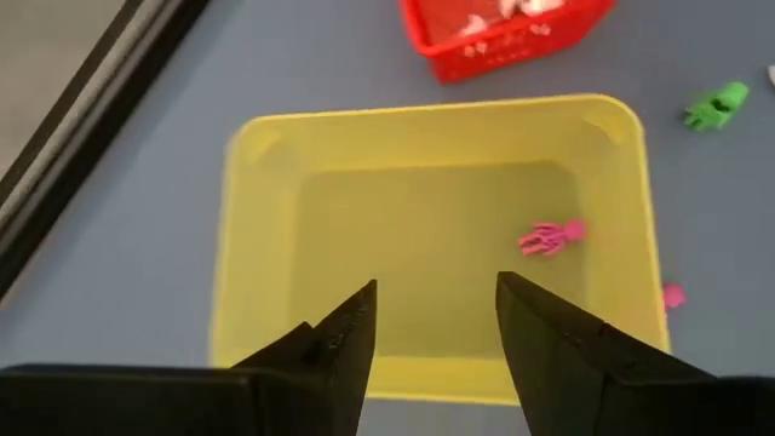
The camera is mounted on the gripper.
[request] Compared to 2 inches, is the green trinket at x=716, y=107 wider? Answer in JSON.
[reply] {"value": false}
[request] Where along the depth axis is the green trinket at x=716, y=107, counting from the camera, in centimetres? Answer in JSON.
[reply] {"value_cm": 19.9}
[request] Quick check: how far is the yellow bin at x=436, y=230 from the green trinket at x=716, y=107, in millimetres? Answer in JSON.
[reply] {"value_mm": 157}
